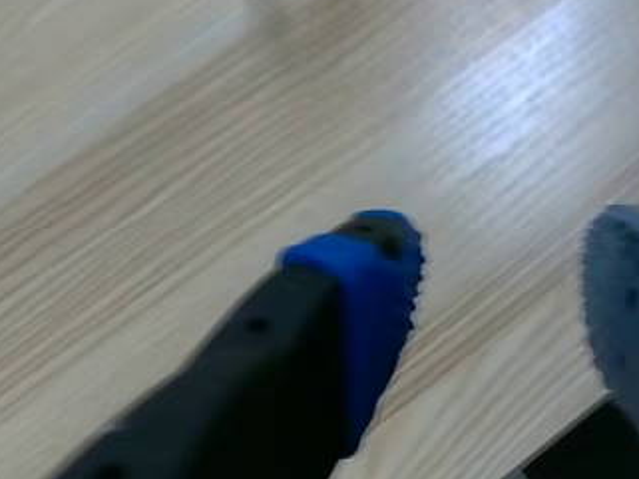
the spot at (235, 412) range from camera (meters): 0.089
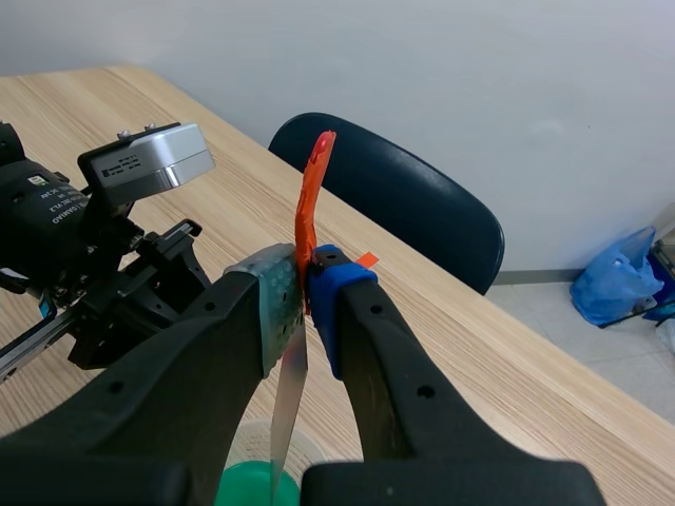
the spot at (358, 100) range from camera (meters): 0.997
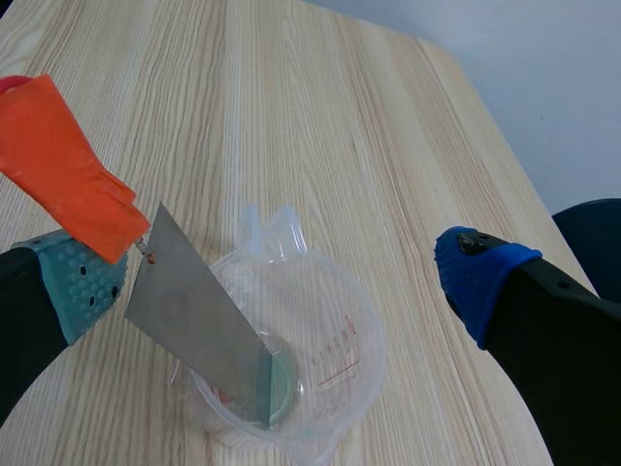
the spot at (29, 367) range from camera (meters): 0.080
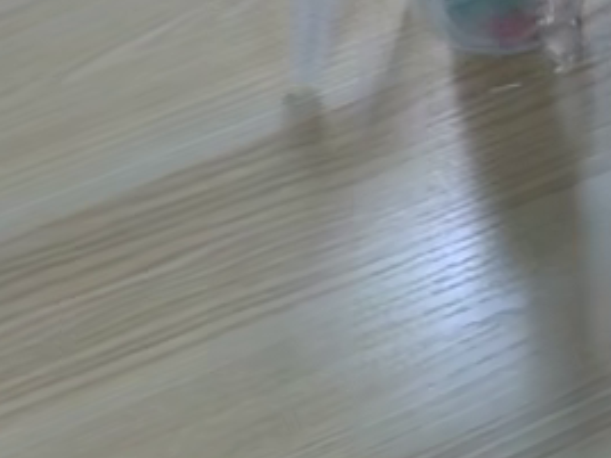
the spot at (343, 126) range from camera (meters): 0.377
